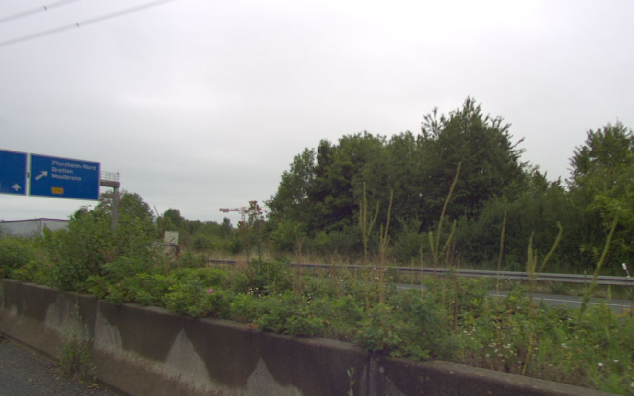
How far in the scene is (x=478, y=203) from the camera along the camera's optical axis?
31.8 m

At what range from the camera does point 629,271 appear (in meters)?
19.2

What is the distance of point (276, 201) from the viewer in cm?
5492

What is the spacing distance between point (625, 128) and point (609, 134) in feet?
2.87

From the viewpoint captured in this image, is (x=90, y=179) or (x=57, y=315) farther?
(x=90, y=179)

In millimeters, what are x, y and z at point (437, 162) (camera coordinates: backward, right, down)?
(-30718, 7853, -2228)

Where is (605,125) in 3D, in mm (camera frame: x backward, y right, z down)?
(-27460, 17189, -4227)

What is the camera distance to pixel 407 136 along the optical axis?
169 feet

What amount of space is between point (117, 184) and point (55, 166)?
664 cm

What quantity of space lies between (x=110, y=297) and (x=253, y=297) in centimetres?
175

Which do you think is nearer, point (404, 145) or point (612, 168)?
point (612, 168)

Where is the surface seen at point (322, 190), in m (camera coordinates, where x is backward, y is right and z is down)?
(-44.40, 0.60, -0.65)

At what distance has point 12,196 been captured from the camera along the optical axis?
50.3 metres

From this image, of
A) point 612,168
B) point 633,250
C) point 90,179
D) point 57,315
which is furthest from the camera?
point 90,179

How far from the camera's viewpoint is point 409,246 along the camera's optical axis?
2767 centimetres

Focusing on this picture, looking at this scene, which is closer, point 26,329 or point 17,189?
point 26,329

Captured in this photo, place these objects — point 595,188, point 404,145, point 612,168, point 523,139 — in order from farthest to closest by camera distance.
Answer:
point 404,145, point 523,139, point 612,168, point 595,188

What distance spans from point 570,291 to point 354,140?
28.7m

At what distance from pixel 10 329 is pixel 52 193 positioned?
50845 millimetres

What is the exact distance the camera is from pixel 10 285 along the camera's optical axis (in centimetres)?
808

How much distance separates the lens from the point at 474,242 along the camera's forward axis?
24600 millimetres

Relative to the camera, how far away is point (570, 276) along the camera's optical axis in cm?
1833

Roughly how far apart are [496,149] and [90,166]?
145 feet
